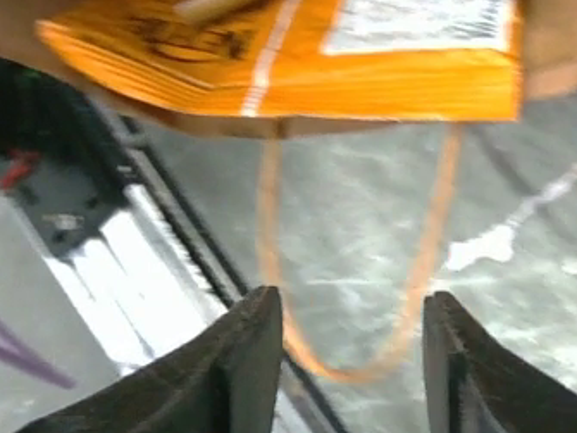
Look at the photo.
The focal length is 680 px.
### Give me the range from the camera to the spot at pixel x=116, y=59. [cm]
Close to 25.0 cm.

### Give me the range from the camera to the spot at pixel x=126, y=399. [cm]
Close to 8.8 cm.

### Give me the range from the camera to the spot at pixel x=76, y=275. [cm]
Close to 44.9 cm.

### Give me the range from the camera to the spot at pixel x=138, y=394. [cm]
Close to 8.9 cm.

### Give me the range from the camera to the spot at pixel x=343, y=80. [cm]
Close to 22.7 cm.

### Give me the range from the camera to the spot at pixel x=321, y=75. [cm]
Close to 23.1 cm.

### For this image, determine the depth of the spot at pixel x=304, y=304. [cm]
Approximately 38.0 cm.

